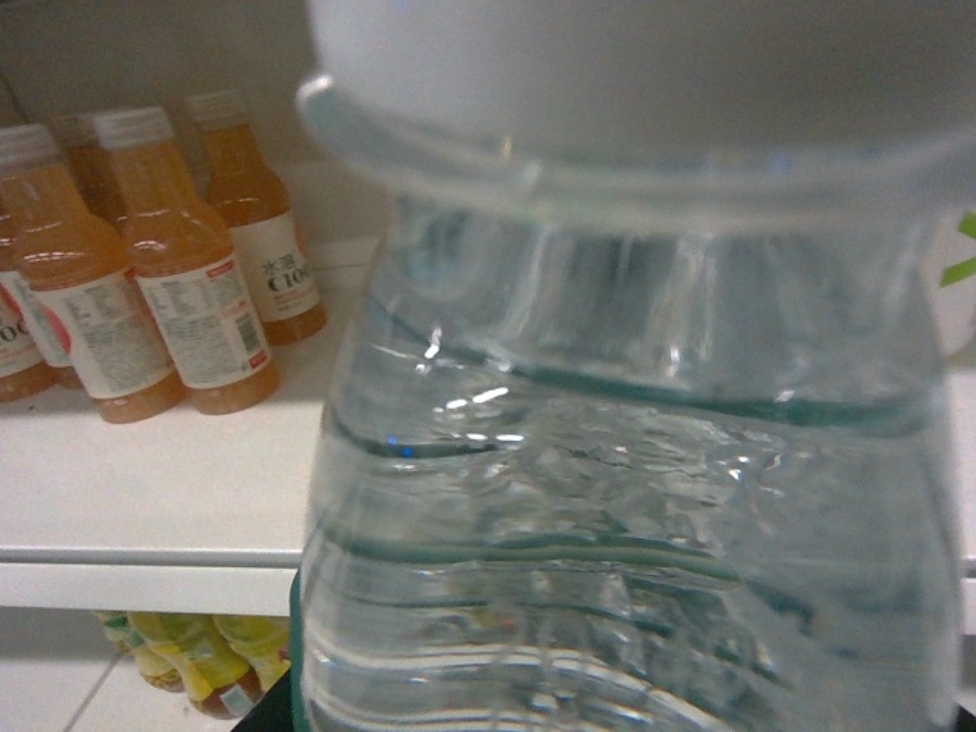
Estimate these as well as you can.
10 cm of clearance, enough for the bottle @ <180, 250>? True or false? -> true
If you measured the bottle @ <180, 250> with a tape, what would you get along its longest side (centimeters)? Digits only. -> 19.8
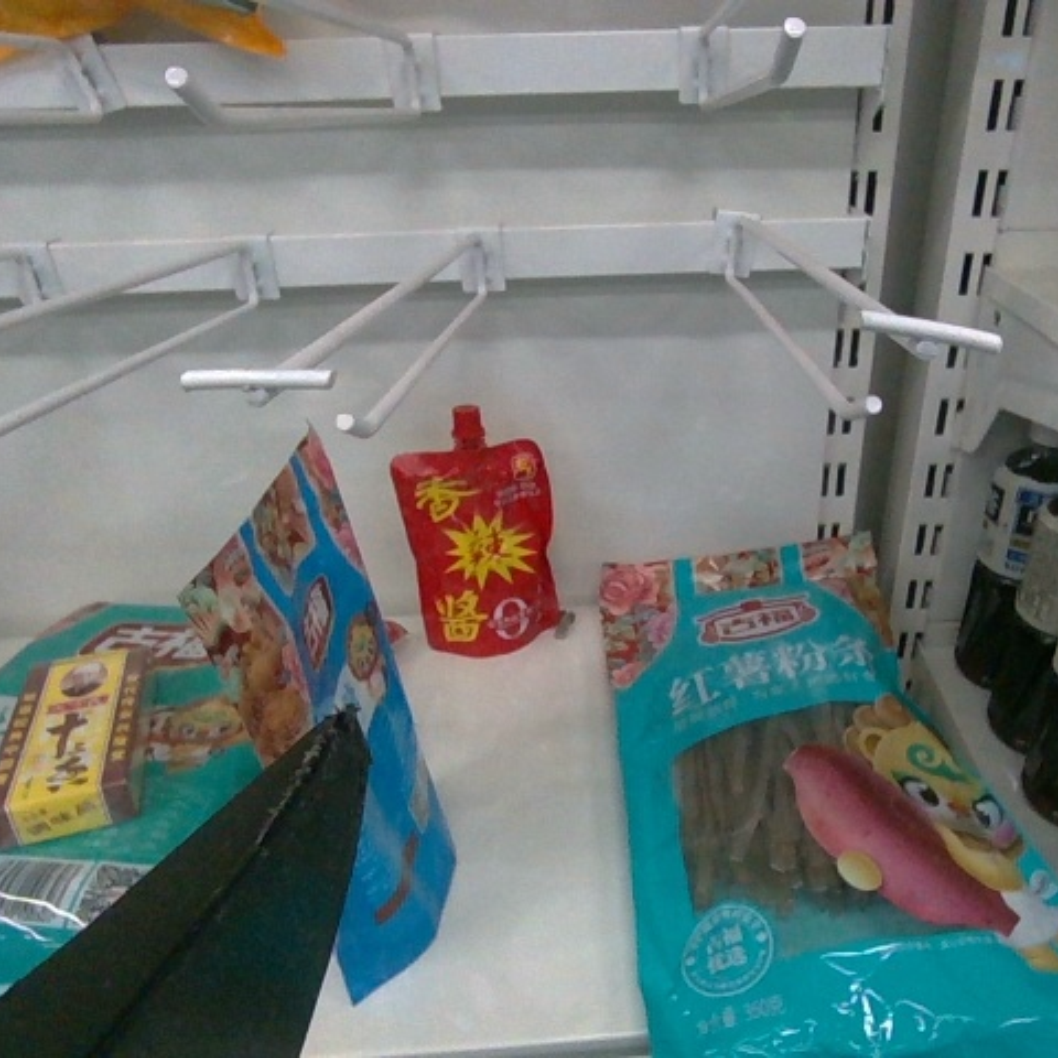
4 cm of clearance, enough for the red pouch @ <477, 501>? True or false? -> false
